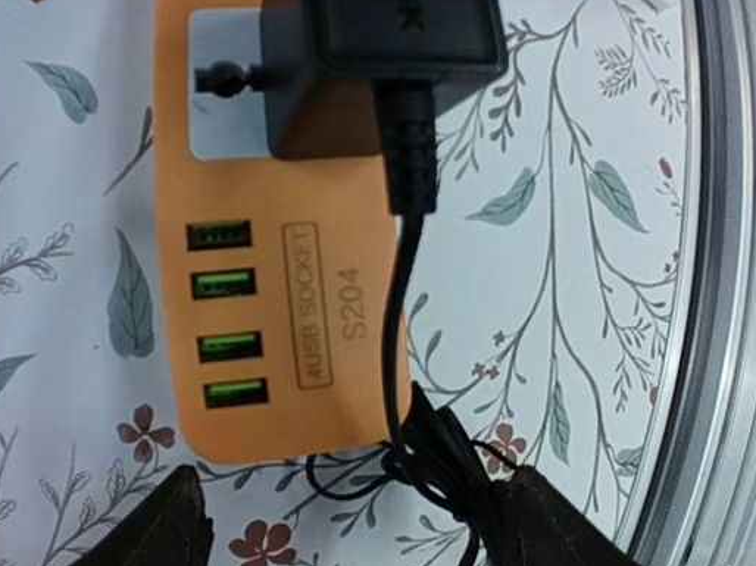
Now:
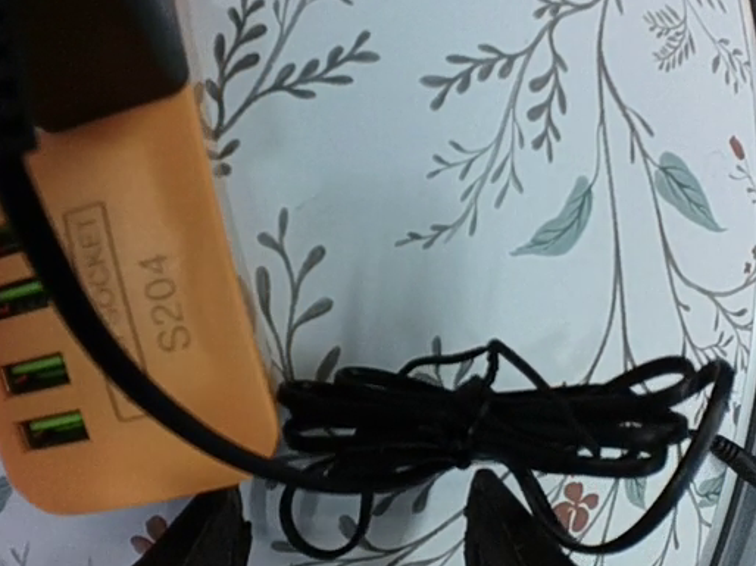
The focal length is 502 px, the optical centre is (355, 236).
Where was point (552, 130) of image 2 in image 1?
[507, 128]
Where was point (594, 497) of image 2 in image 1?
[522, 442]
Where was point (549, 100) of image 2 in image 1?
[507, 105]
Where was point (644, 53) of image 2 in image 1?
[592, 80]
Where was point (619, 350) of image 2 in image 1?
[549, 313]
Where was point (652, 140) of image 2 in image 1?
[590, 149]
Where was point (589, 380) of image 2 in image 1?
[522, 333]
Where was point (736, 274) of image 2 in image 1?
[656, 271]
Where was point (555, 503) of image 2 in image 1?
[488, 440]
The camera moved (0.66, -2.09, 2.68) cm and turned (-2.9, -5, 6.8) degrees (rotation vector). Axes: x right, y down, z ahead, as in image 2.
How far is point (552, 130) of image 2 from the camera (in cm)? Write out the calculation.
In image 1: (507, 128)
Lens distortion: too large to triangulate
Estimated depth ≈ 11.5 cm
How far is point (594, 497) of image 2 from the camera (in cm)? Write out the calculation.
In image 1: (522, 442)
Lens distortion: too large to triangulate
Estimated depth ≈ 11.3 cm
